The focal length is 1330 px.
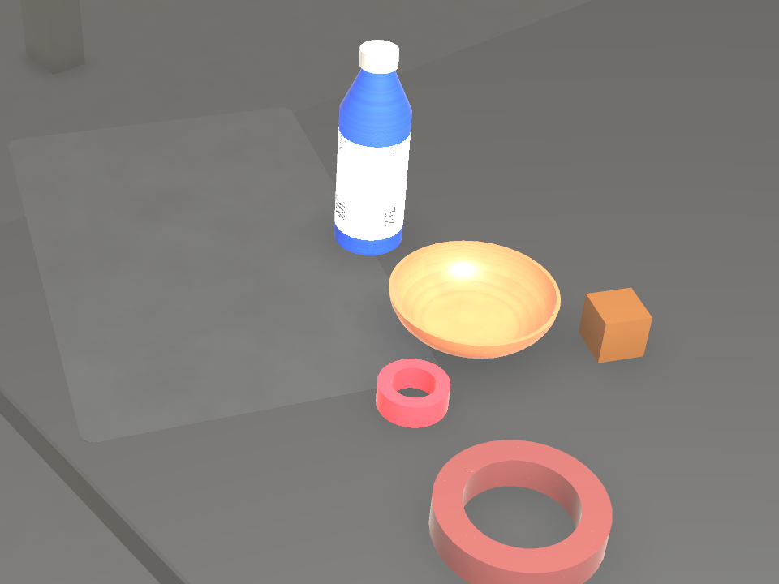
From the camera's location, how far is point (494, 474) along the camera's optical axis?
2.865ft

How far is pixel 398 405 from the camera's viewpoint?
2.995 ft

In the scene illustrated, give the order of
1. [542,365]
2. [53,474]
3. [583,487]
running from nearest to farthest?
[583,487]
[542,365]
[53,474]

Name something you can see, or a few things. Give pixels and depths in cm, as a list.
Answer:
- block (615, 324): 97.1 cm

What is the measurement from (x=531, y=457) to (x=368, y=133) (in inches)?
11.42

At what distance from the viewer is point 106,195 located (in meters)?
1.127

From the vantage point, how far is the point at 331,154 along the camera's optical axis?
1.201m

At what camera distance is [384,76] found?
1.000 meters

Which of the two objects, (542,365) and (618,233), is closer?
(542,365)

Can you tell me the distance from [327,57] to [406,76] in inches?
62.18

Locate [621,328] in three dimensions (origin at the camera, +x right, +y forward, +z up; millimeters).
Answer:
(171, 975, -27)

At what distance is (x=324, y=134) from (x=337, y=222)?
0.173 m

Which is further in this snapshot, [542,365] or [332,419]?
[542,365]

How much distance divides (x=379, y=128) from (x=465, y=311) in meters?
0.155

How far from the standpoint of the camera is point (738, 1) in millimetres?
1519

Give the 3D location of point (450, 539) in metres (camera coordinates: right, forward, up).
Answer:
(0.037, 0.811, -0.152)

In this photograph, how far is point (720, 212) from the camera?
1165 mm

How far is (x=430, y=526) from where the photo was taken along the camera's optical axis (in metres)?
0.843
